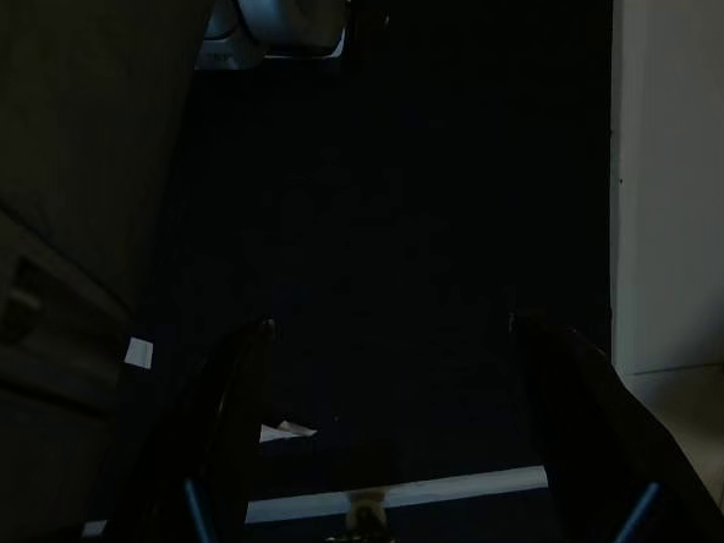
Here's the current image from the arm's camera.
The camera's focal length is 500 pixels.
The image puts pixel 334,78 at a depth of 48.6 centimetres.
Of pixel 443,15 and pixel 630,442, the camera is closer to pixel 630,442.
The range from the camera to pixel 678,165 is 53.4 centimetres.
For pixel 642,39 versus pixel 668,458, the deeper object is pixel 642,39.
Measured point to point, pixel 668,458 and pixel 334,78 are 47.2 centimetres apart.
From the viewpoint of this photo, pixel 423,111 is 49.9 centimetres away.
